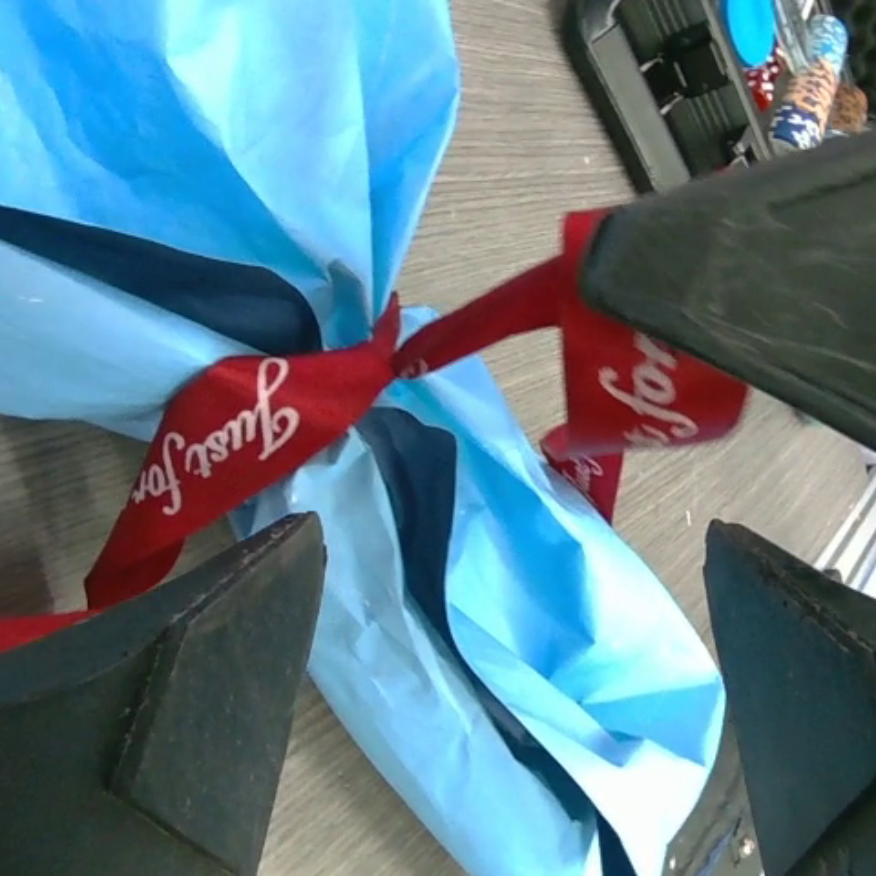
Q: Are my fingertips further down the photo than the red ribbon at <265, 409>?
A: Yes
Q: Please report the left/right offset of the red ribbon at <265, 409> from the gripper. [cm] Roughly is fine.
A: Left by 4 cm
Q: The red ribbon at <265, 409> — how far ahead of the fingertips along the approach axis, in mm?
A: 13 mm
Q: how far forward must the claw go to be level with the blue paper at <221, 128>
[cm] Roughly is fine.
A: 5 cm
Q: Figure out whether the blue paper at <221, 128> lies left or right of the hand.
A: Left
